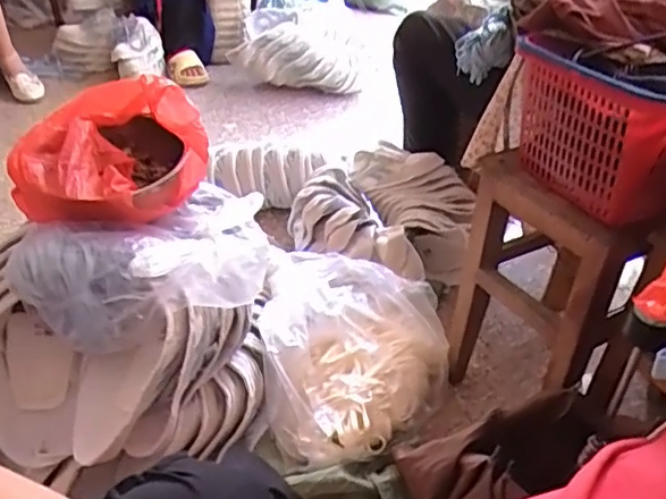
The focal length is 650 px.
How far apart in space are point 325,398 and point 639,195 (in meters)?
0.512

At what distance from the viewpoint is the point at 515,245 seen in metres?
1.043

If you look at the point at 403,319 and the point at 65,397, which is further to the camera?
the point at 403,319

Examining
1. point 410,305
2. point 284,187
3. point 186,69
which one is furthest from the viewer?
point 186,69

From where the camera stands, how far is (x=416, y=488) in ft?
2.764

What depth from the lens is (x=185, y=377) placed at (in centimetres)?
79.9

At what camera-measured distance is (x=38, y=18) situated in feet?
6.107

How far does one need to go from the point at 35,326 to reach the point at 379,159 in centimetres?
83.6

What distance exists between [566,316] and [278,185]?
86.0cm

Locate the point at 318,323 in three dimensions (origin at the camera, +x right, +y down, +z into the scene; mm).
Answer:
(-23, 118, 1037)

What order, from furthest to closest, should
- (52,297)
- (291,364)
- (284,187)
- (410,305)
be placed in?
(284,187) → (410,305) → (291,364) → (52,297)

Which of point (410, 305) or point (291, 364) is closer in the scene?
point (291, 364)

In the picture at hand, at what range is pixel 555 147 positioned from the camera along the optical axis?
0.819 m

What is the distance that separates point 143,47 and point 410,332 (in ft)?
4.774

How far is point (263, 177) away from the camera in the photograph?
154.7cm

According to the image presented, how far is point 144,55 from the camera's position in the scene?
210.6 centimetres

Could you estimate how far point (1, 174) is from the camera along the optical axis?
1.431 meters

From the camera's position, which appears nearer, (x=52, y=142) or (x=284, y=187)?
(x=52, y=142)

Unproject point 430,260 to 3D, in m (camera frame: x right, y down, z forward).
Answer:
(0.199, 0.022, 1.330)

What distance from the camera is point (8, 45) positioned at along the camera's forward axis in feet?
4.978

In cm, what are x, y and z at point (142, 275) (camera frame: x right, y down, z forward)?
(-22.3, 3.0, 76.9)

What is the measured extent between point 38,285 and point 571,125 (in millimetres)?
650

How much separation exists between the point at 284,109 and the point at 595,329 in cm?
148.0
